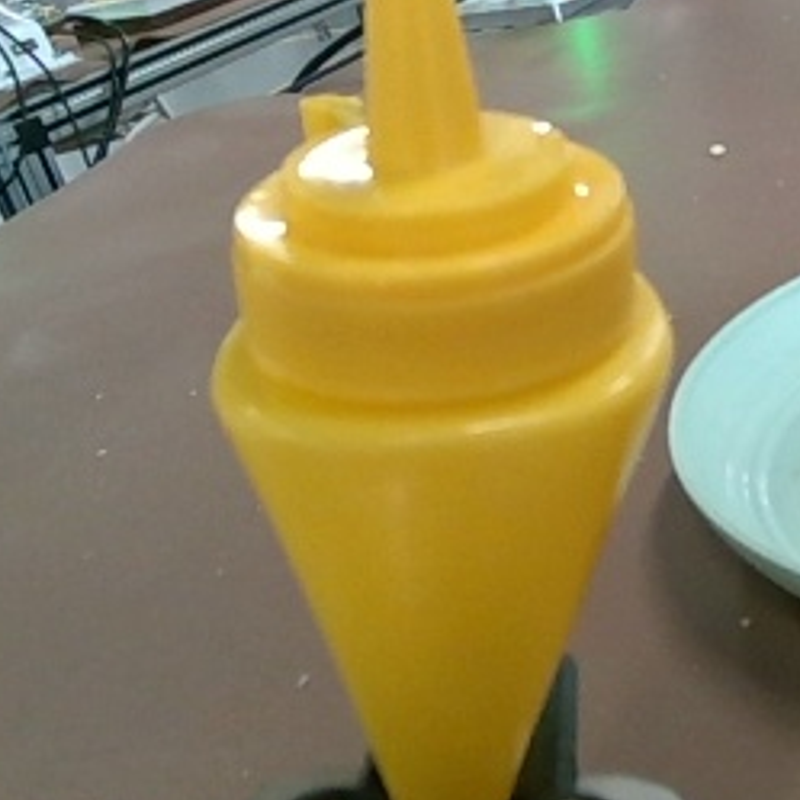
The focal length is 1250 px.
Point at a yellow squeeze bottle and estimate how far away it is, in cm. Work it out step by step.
Position in the image: (444, 361)
Endpoints: (214, 391), (618, 495)
Apparent size = sqrt((618 - 214)**2 + (495 - 391)**2) = 417 px
Physical size ~ 3.6 cm
Depth = focal length * physical size / apparent size = 1250 * 3.6 / 417 = 10.8 cm
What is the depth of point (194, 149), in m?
0.918
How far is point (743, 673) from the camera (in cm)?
26.8
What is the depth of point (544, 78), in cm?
86.1
